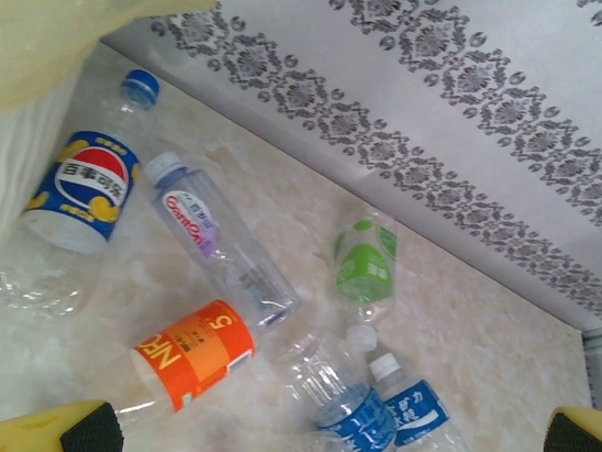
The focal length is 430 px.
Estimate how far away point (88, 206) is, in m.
0.307
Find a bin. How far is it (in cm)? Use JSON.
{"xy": [38, 44], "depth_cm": 13.5}
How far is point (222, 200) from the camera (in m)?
0.385
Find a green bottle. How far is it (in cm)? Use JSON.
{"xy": [366, 264], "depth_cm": 46.0}
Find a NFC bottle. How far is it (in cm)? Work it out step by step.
Location: (192, 352)
Edges: (155, 333), (185, 406)
Size in pixels = sqrt((185 - 155)^2 + (406 - 333)^2) = 79 px
Physical size: about 5.8 cm
Depth = focal length * physical size / size in pixels = 430 * 5.8 / 79 = 31.6 cm
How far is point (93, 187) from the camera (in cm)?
31.3
